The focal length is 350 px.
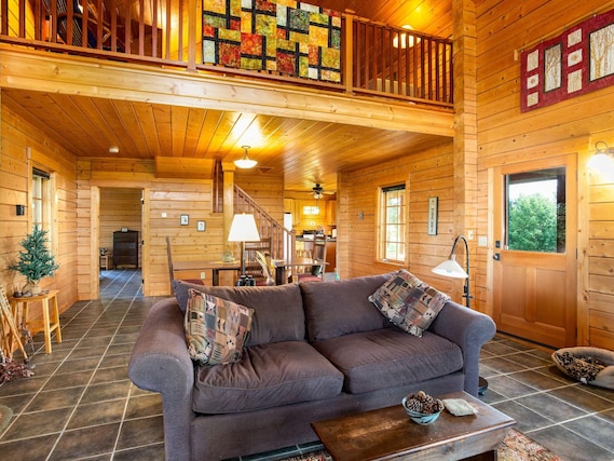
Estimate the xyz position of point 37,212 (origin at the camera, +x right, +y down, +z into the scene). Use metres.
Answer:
(-3.43, -0.23, 4.37)

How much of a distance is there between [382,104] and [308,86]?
889 millimetres

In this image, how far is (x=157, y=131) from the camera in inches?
164

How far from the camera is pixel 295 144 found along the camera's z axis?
4788 millimetres

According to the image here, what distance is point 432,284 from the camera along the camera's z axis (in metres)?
4.93

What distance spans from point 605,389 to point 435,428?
7.33 ft

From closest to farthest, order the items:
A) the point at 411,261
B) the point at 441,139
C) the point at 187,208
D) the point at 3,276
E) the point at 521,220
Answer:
the point at 3,276, the point at 521,220, the point at 441,139, the point at 411,261, the point at 187,208

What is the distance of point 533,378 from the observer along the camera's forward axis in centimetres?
290

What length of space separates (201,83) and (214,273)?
2908 millimetres

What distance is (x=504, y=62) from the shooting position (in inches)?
157

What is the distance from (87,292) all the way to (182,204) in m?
2.14

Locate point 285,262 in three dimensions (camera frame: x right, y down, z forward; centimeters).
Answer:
(-30, 45, 476)

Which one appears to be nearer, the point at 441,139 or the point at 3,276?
the point at 3,276

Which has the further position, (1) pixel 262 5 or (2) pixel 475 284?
(2) pixel 475 284

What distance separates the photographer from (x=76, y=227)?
5709 mm

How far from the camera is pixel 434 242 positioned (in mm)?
4880

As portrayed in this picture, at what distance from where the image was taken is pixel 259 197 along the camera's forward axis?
301 inches

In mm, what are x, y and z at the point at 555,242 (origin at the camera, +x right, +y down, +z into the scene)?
(2509, 120, 3504)

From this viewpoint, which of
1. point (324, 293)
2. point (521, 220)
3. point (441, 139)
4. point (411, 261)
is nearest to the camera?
point (324, 293)

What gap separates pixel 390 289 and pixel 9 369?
3.21m

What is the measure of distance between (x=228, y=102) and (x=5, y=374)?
302 centimetres

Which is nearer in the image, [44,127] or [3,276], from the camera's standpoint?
[3,276]

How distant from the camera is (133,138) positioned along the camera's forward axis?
4.56m
